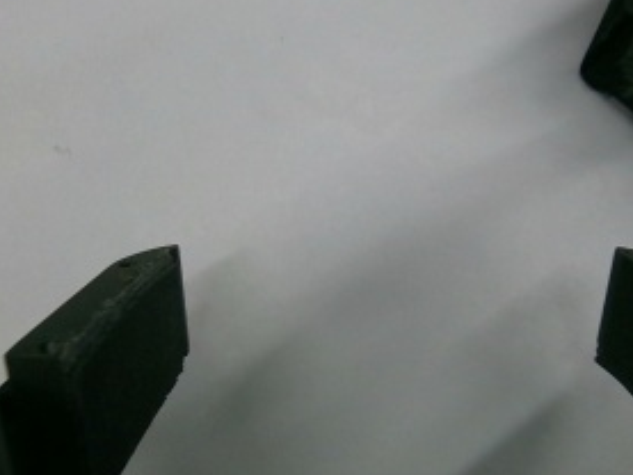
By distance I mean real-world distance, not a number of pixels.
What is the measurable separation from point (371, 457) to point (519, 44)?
13.5cm

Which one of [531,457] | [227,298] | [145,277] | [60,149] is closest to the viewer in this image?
[145,277]

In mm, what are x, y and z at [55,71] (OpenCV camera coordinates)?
(-88, -56, 173)

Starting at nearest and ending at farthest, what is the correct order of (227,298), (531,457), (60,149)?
1. (531,457)
2. (227,298)
3. (60,149)

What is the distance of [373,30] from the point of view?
16.8 cm

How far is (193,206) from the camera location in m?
0.143

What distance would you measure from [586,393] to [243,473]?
80 millimetres

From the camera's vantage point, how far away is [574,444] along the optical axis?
105 mm

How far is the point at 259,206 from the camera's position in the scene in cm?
14.1

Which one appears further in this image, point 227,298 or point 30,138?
point 30,138

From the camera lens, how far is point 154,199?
146 millimetres

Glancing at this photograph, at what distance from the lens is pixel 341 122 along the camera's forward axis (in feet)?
0.497

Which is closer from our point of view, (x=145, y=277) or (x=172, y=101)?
(x=145, y=277)

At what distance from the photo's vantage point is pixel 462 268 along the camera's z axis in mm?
126

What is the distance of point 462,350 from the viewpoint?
0.117 meters

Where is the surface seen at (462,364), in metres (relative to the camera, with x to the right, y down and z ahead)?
(0.035, 0.030, 0.116)

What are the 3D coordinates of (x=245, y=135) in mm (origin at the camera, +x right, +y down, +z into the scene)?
(-21, -31, 153)

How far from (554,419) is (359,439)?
0.145ft

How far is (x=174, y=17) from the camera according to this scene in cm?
18.0

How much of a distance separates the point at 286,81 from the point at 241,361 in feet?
0.296

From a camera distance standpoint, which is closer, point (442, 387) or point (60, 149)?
point (442, 387)

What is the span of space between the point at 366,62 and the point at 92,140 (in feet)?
0.295

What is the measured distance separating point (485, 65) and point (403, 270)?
7.7cm
